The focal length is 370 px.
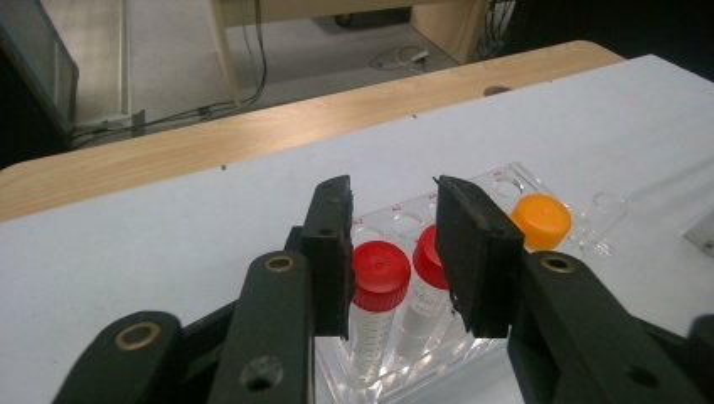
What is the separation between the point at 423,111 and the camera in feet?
1.426

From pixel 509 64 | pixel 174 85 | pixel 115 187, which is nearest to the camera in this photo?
pixel 115 187

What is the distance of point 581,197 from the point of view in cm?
31.9

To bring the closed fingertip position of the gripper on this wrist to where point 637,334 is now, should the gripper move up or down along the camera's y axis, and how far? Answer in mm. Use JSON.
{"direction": "down", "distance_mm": 17}

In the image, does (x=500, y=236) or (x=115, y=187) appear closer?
(x=500, y=236)

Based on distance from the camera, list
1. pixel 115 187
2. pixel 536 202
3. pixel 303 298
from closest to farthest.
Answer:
pixel 303 298, pixel 536 202, pixel 115 187

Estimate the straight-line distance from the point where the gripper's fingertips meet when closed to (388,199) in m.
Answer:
0.197

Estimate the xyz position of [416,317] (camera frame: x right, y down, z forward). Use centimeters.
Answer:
(2.3, 4.3, 13.8)

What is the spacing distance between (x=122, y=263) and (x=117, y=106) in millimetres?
1640

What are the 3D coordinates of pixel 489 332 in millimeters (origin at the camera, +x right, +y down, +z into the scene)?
(30, 29, 82)

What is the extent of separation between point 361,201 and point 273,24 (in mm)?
2228

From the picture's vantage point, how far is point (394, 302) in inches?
3.83

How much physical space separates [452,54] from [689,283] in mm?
1891

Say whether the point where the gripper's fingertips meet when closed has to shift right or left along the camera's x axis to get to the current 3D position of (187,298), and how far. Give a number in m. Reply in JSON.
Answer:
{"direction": "left", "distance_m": 0.122}

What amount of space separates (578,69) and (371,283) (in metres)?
0.572

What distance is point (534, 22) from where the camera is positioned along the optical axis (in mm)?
1302

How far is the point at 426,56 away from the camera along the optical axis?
6.455ft

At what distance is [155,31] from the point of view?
6.900 ft

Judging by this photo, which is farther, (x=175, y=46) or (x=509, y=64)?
(x=175, y=46)

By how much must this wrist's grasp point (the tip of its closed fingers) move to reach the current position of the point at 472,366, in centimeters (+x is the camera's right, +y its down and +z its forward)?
(6.0, 9.7, 10.7)

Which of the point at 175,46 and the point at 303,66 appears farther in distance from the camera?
the point at 175,46

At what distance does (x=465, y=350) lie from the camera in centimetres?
22.3

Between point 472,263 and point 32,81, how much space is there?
4.718 ft

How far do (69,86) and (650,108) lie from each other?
5.970 ft

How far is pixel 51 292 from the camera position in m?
0.240

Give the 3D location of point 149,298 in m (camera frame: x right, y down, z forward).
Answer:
(-0.137, 0.064, 0.239)

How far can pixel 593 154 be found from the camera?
0.360m
